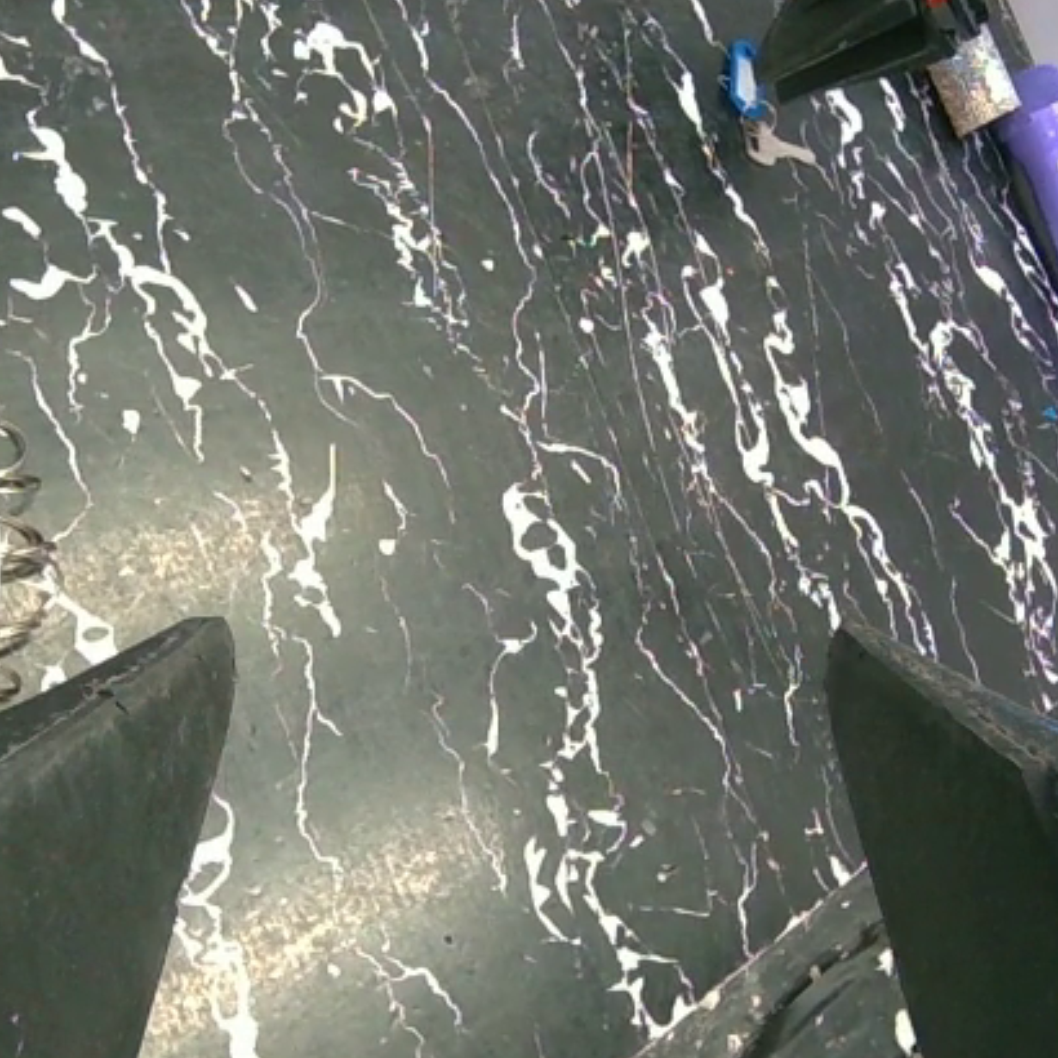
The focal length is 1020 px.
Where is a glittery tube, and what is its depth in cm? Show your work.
Position in the image: (976, 86)
Edges: (939, 97), (1005, 68)
Apparent size = sqrt((1005 - 939)**2 + (97 - 68)**2) = 72 px
Real size ~ 4.1 cm
Depth = focal length * real size / apparent size = 1020 * 4.1 / 72 = 58.1 cm
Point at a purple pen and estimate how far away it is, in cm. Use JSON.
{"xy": [1043, 138], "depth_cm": 62.7}
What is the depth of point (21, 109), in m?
0.31
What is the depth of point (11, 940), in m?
0.09
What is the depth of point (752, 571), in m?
0.44
